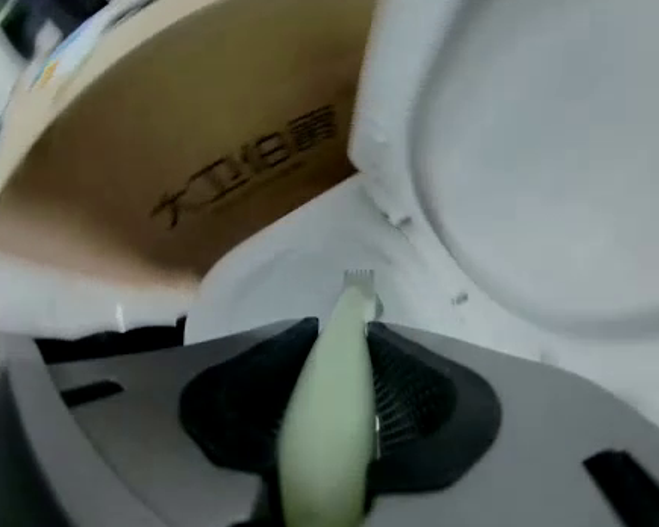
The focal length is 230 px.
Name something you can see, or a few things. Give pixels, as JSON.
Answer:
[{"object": "pale green plastic toilet brush", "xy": [323, 453]}]

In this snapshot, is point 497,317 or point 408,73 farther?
point 497,317

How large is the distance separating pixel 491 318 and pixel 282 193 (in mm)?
415

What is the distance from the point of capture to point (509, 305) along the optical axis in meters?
0.178

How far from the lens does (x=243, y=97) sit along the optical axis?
0.745 feet

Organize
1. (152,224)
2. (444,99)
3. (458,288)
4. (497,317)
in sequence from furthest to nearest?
(152,224)
(458,288)
(497,317)
(444,99)

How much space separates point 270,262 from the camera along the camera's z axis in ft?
1.203

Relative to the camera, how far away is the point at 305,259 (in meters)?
0.399

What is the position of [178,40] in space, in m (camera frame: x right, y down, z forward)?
(-0.148, -0.195, 0.127)

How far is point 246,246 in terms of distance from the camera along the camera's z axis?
1.140 feet

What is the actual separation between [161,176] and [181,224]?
0.121m

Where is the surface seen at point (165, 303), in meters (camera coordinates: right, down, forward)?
(-0.457, 0.129, 0.586)

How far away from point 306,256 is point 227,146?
216 mm

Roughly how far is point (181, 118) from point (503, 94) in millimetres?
317

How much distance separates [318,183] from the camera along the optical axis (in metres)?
0.482

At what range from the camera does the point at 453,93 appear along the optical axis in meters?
0.113

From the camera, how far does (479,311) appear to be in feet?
0.801

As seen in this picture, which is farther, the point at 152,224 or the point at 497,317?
the point at 152,224
